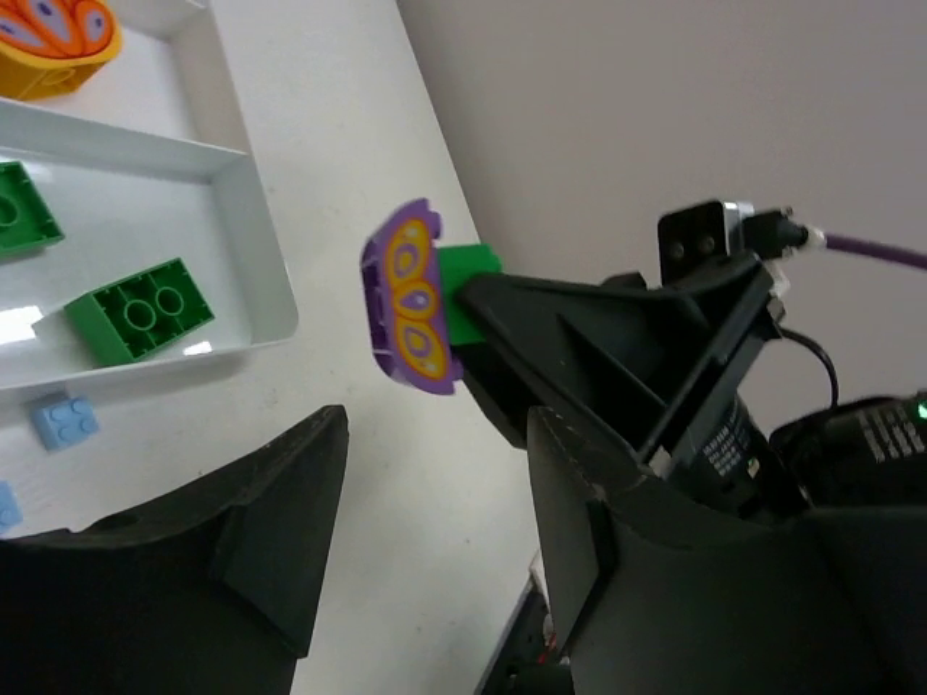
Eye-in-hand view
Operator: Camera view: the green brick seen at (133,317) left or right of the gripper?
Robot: left
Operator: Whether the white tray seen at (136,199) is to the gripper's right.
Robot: no
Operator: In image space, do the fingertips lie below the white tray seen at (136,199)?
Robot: yes
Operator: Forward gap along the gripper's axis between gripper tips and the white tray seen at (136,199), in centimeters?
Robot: approximately 14.6 centimeters
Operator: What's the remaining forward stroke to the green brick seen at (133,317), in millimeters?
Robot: approximately 81 millimeters
